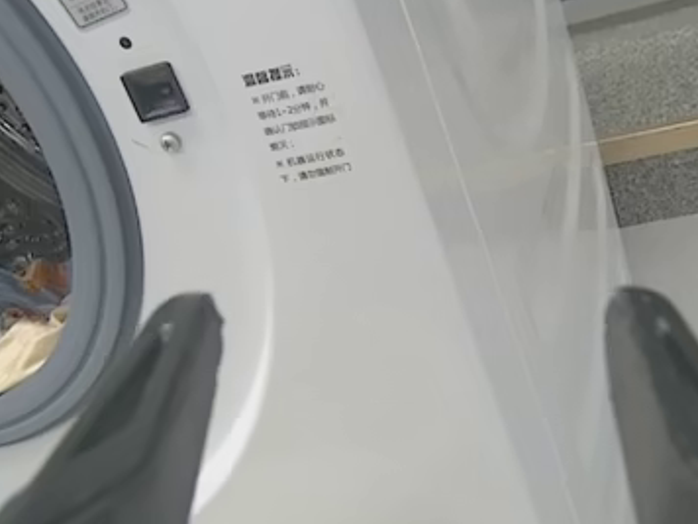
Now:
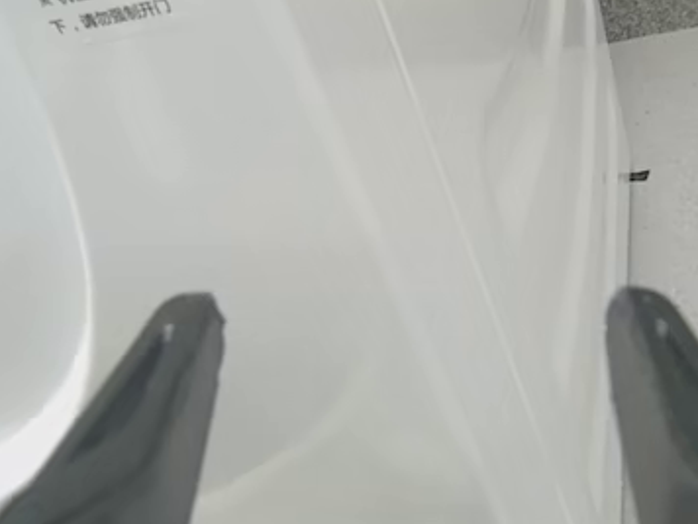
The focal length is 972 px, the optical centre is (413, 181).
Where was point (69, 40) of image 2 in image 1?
[290, 186]
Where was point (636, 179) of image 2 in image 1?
hidden
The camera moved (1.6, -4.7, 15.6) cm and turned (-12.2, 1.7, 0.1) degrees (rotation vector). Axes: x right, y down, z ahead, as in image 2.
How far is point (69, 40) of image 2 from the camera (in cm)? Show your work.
In image 1: (290, 186)
Lens distortion: small
Corrected for the turn = (290, 186) rotated by (12.2, -1.7, -0.1) degrees = (257, -24)
Disparity in x = 257 − 69 = 188 px
Pixels from centre = 257 − 413 = -156 px
Depth = (focal length × move right − pixels from centre × move ahead) ÷ disparity = (972 × 1.6 − (-156) × 15.6) ÷ 188 = (1555.2 − (-2433.6)) ÷ 188 = 3988.8 ÷ 188 = 21.2 cm
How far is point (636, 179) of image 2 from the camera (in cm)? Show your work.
In image 1: hidden, so can't triangulate
Estimated depth ≈ 77.8 cm
